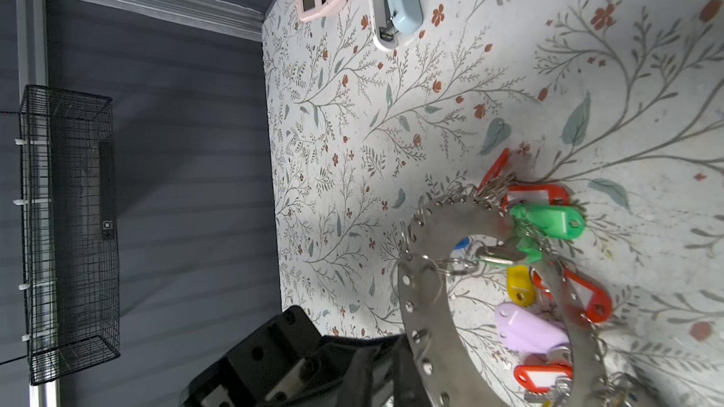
Answer true or false: the stapler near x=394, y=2 is to the right of the green tag near x=559, y=221.
False
Reading the objects left to right like words in a sentence, does the stapler come after or before the green tag near x=559, y=221?
Before
